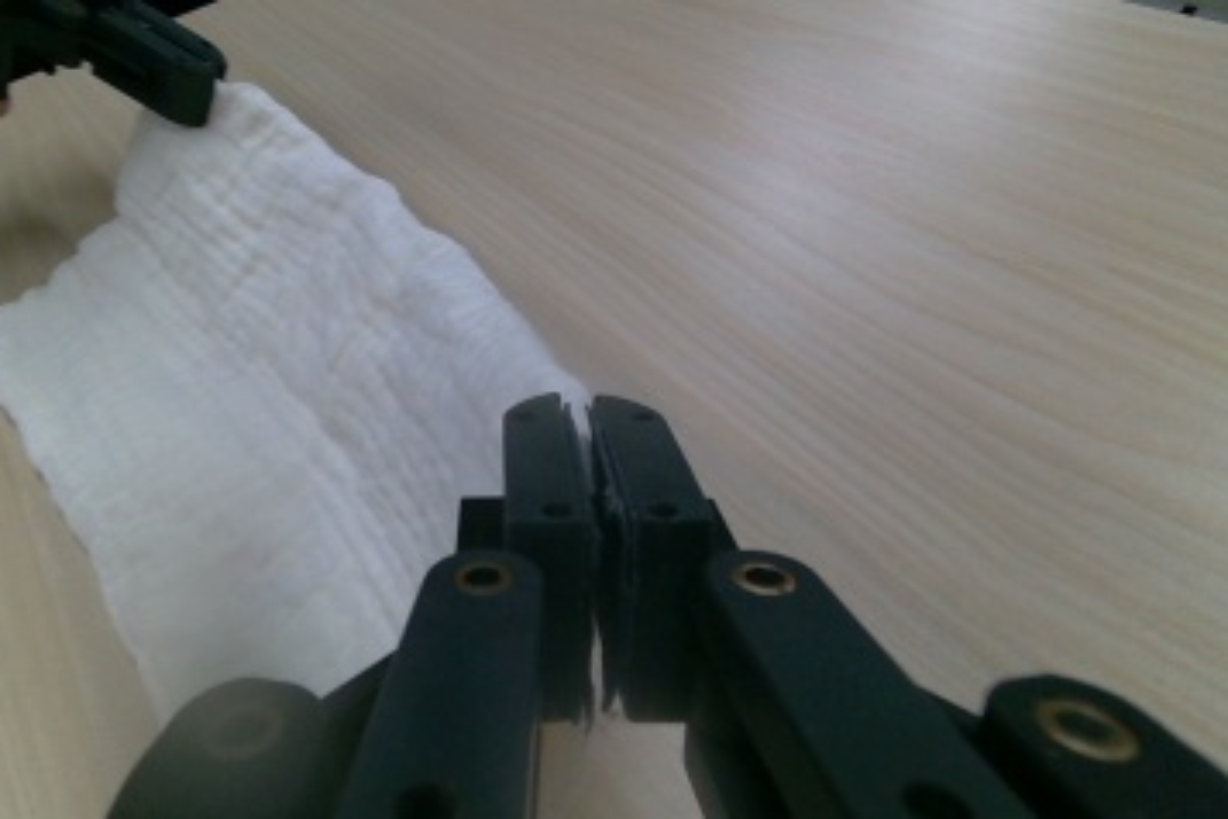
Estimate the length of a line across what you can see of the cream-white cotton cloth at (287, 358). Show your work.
Actual size ≈ 14.0 cm
Opposite edges: (104, 591), (404, 211)
Size in pixels = √((404 - 104)² + (591 - 211)²) = 484 px
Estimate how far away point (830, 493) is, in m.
0.198
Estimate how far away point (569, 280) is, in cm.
26.7
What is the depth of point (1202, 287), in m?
0.225
